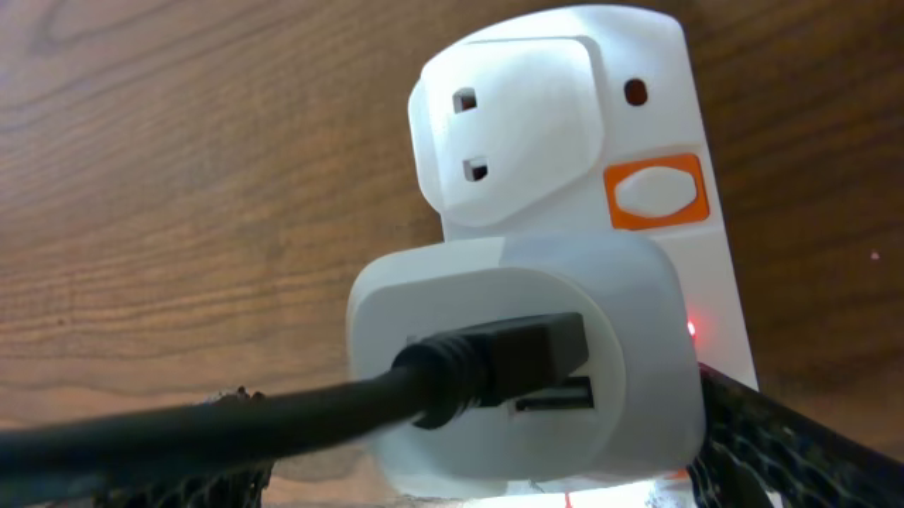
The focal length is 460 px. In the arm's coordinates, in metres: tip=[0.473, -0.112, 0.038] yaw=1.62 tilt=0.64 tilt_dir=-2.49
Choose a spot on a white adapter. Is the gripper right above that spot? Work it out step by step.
White adapter: at (447, 287)
Going straight down, the gripper lands at: (446, 420)
Offset right in the image ≈ 0.003 m
Offset up in the image ≈ 0.027 m
Image right, in the arm's axes = (cos(yaw), sin(yaw)) = (cos(1.62), sin(1.62)) = (-0.049, 0.999)
Image up, in the arm's axes = (-sin(yaw), cos(yaw)) = (-0.999, -0.049)
Move = offset right × image right + offset up × image up = 0.003 × (-0.049, 0.999) + 0.027 × (-0.999, -0.049) = (-0.027, 0.002) m
New position = tip + move = (0.473, -0.112) + (-0.027, 0.002) = (0.446, -0.110) m
Length of the move = √((-0.027)² + 0.002²) = 0.027 m
Lined up (within 0.02 m)? 0.027 ≥ 0.02, so no
